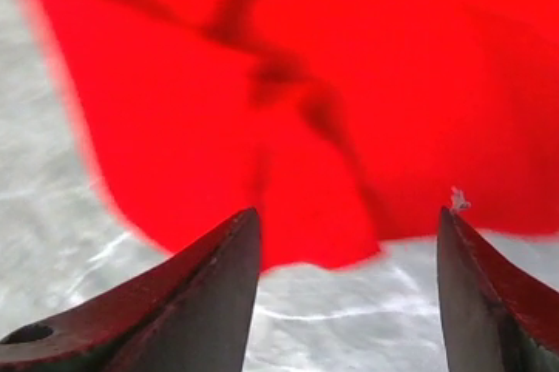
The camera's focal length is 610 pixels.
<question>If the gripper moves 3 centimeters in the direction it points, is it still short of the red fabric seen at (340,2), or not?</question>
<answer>Yes.</answer>
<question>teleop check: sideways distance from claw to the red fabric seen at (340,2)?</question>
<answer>About 0.3 centimeters left.</answer>
